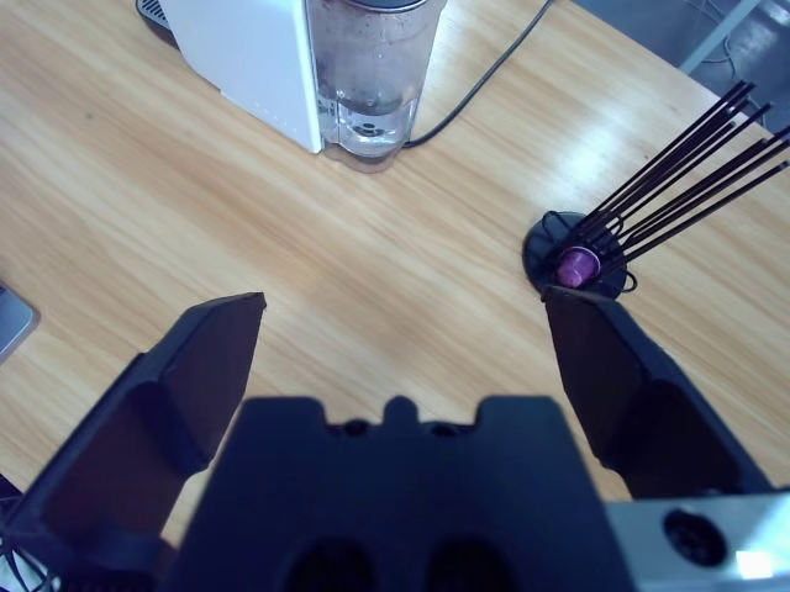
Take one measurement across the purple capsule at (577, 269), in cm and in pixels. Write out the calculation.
Real size ~ 3.3 cm
Opposite edges: (567, 251), (585, 282)
Apparent size = sqrt((585 - 567)**2 + (282 - 251)**2) = 36 px
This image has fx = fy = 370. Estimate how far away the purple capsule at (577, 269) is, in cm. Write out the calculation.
Distance = focal length * real size / apparent size = 370 * 3.3 / 36 = 33.9 cm
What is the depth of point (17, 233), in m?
0.319
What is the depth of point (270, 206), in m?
0.358
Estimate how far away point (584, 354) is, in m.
0.096
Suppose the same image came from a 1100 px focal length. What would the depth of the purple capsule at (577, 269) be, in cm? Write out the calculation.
Distance = focal length * real size / apparent size = 1100 * 3.3 / 36 = 100.8 cm
